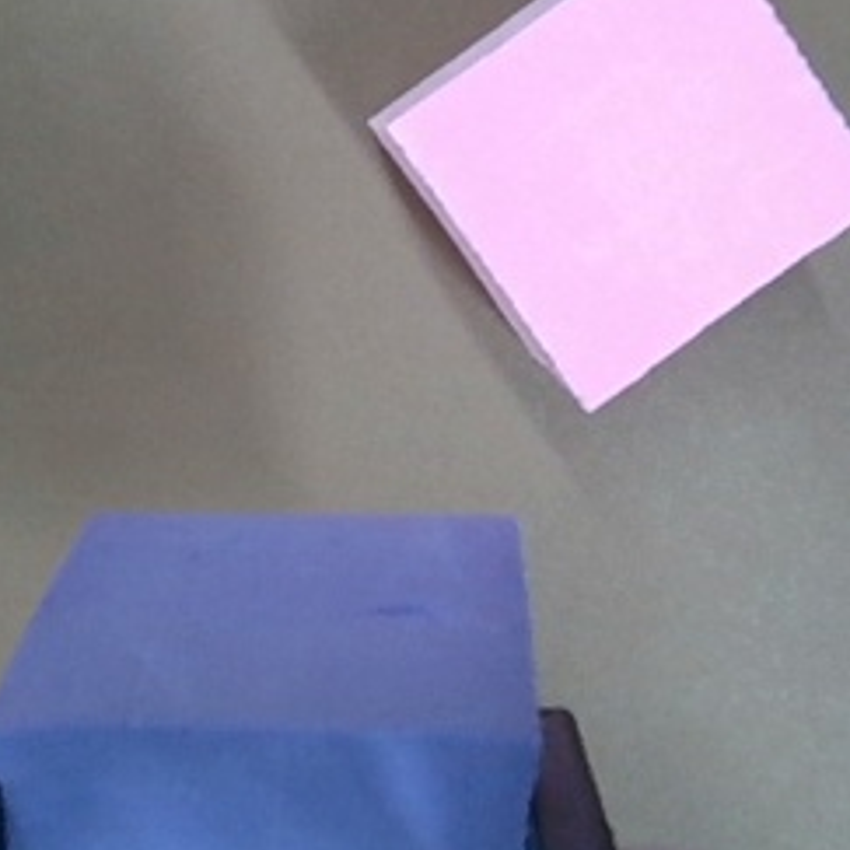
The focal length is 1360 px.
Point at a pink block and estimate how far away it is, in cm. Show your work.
Pixel: (634, 155)
Opposite edges: (477, 268), (791, 41)
Size in pixels = √((791 − 477)² + (268 − 41)²) = 387 px
Physical size ≈ 6.4 cm
Depth = focal length × physical size ÷ size in pixels = 1360 × 6.4 ÷ 387 = 22.5 cm
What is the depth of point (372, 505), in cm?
29.2
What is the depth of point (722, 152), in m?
0.22
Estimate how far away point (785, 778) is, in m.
0.30
